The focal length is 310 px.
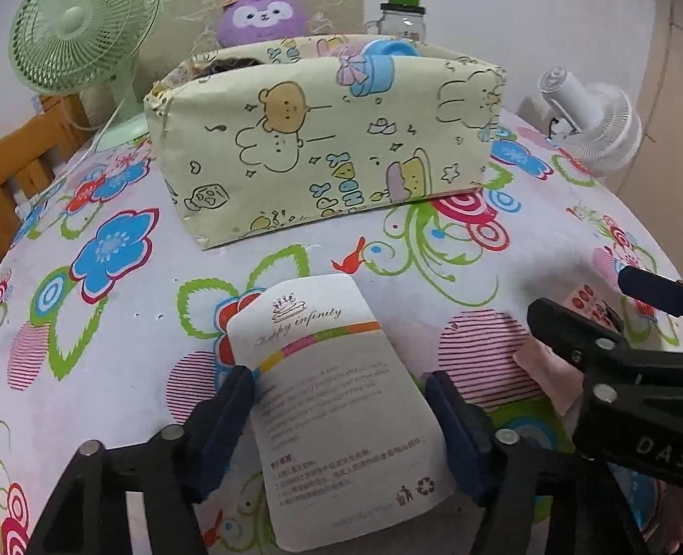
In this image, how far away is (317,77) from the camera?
0.365 ft

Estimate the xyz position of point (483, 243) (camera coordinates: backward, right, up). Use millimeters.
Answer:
(-177, 89, 22)

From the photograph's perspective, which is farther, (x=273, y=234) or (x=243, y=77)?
(x=273, y=234)

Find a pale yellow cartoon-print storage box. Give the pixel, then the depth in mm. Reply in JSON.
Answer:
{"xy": [325, 144], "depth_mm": 139}

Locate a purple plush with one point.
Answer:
(261, 14)

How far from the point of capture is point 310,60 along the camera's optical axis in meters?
0.109

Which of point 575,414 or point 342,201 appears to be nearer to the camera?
point 575,414

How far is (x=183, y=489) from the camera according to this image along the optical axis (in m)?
0.053

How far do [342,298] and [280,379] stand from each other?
43 millimetres

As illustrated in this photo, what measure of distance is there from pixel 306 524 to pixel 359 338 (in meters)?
0.070

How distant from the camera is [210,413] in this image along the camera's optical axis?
8.0 centimetres

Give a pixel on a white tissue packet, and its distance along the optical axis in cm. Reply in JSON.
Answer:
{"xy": [334, 393], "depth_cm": 9.9}

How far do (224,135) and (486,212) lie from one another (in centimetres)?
17.2

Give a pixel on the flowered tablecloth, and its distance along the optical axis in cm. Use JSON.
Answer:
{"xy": [85, 344], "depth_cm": 13.0}

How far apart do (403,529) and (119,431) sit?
131 millimetres

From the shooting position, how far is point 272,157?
13.5 cm

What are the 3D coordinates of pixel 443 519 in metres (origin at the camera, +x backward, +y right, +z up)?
(-0.084, 0.039, -0.090)

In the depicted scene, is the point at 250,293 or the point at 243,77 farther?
the point at 250,293

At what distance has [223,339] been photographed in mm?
136

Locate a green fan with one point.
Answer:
(79, 24)

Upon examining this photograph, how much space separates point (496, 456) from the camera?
0.210ft

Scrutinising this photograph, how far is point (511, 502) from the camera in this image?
0.046m
